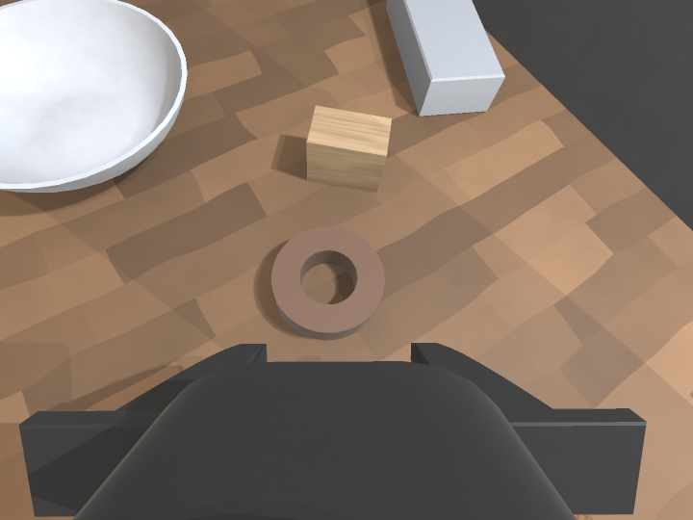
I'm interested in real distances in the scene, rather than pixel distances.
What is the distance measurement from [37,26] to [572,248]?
38.2 centimetres

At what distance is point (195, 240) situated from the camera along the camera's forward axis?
237 mm

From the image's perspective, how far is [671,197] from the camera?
20.72 inches

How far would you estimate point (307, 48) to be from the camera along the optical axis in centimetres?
30.9

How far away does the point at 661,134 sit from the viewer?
0.500 meters

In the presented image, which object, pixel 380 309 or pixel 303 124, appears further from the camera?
pixel 303 124

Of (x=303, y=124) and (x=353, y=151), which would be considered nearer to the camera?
(x=353, y=151)

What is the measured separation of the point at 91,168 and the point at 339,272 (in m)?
0.171

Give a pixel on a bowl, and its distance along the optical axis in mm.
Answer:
(83, 91), 270 mm

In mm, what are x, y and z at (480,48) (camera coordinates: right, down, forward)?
(95, -150, 275)

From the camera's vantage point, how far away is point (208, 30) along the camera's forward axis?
30.9 centimetres

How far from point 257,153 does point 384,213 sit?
9.7 centimetres

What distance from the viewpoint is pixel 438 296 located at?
9.23 inches

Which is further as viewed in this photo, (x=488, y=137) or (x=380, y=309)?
(x=488, y=137)

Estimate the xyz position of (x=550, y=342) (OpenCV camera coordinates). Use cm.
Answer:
(12.0, 4.9, 22.8)

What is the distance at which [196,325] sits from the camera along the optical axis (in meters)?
0.216

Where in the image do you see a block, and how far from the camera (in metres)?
[346,148], 0.225 metres

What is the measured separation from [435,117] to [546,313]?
0.160 meters

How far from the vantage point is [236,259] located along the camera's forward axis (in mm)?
234
